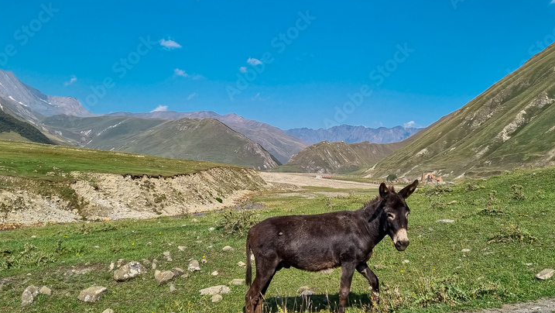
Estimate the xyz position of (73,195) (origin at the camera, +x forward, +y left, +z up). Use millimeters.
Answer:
(42649, 24239, -4902)

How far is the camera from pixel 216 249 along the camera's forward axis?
18094mm

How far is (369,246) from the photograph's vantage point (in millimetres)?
9161

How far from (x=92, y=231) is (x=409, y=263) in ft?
76.7

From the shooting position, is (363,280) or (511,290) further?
(363,280)

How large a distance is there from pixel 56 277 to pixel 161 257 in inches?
162

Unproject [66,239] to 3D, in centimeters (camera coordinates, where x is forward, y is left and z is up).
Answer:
(2273, 1342, -542)

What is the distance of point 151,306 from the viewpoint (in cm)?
1194

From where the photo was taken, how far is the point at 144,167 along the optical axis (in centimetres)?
6485

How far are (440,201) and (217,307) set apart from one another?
19956 mm

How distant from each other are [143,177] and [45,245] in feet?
106

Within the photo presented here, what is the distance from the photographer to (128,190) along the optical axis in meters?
47.3

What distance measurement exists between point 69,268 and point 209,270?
6141 millimetres

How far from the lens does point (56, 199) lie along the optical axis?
41059 millimetres

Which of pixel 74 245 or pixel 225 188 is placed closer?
pixel 74 245

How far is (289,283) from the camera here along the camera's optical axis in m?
13.1

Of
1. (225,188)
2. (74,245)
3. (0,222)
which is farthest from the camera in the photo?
(225,188)

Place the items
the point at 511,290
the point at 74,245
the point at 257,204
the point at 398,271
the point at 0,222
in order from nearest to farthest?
1. the point at 511,290
2. the point at 398,271
3. the point at 74,245
4. the point at 0,222
5. the point at 257,204

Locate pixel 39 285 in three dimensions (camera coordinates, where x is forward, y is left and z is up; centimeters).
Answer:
(1388, 923, -513)

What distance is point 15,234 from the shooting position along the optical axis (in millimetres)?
27523

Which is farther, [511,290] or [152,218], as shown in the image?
[152,218]

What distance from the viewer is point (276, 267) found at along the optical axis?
933cm

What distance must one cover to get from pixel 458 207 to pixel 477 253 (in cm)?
966
